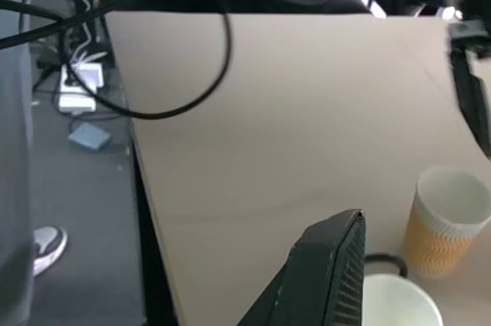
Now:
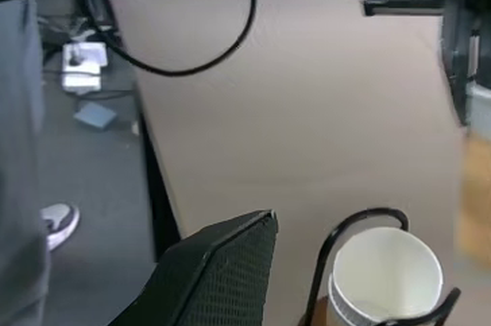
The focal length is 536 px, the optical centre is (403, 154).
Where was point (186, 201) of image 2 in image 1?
[174, 237]
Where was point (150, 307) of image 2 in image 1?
on the gripper
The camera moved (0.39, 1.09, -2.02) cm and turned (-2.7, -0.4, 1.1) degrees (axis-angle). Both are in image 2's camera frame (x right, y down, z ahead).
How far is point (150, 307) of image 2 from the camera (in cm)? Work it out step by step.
Same point in image 1: it moves with the camera, so can't triangulate
Estimated depth ≈ 6.6 cm
